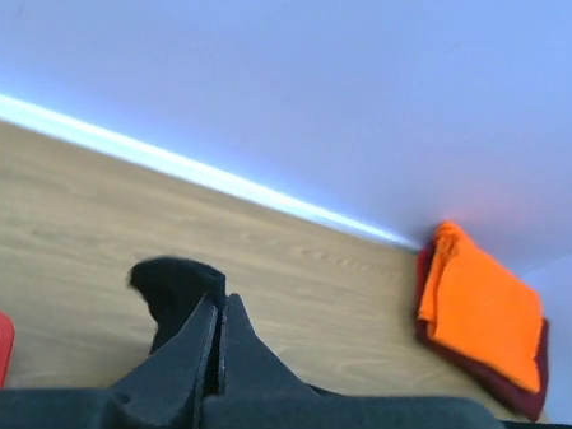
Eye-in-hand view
### How far does the surface at (345, 78) sit from the surface at (52, 246)?
Looks like 39.5 cm.

### The surface at (432, 287) nearer to the lens than the surface at (390, 65)? Write 1 for yes and 0 for no.
0

### Work out how far the surface at (521, 56) is from the camera's viewpoint.
60.0 cm from the camera.

### Given the surface at (501, 401) and the surface at (345, 78), return the one closer to the camera.
Should be the surface at (345, 78).

### Give me the depth of the surface at (52, 246).
53.9 cm.

